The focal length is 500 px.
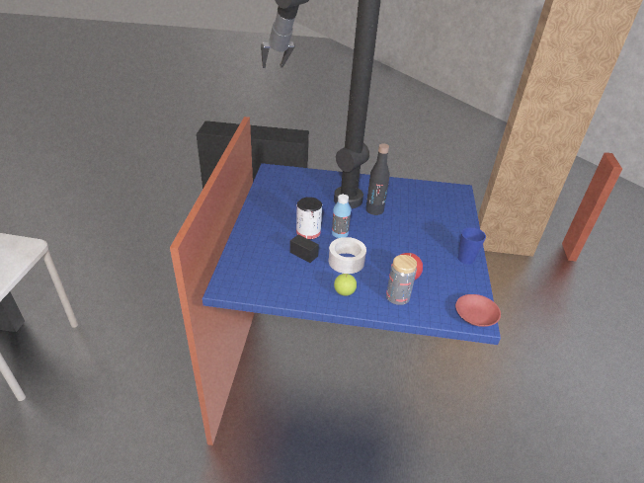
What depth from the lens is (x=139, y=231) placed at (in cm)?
268.9

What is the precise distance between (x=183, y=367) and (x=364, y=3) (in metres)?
1.49

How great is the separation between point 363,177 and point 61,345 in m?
1.44

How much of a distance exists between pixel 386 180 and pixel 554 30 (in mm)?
1051

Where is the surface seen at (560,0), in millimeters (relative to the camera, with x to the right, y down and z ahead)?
(895, -903, 1947)

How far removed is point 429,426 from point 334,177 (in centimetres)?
99.1

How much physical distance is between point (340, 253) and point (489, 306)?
0.43m

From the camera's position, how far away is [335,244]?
1.42m

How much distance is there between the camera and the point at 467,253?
1431mm

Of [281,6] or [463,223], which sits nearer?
[281,6]

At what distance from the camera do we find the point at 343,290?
4.262 ft

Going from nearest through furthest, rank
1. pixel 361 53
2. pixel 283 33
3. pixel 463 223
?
pixel 361 53 → pixel 283 33 → pixel 463 223

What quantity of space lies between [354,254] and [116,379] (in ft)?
3.78

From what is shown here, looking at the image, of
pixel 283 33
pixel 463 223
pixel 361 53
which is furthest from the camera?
pixel 463 223

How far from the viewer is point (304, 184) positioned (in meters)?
1.75

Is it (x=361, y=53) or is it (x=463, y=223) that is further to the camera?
(x=463, y=223)

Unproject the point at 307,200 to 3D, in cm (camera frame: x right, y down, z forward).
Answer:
(-4.3, -12.2, 148.2)

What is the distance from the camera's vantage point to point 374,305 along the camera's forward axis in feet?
4.29

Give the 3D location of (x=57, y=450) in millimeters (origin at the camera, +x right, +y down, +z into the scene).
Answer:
(-929, 737, 1702)

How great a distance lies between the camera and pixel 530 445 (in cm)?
182.7

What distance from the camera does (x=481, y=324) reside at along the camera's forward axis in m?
1.27

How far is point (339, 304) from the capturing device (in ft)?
4.28
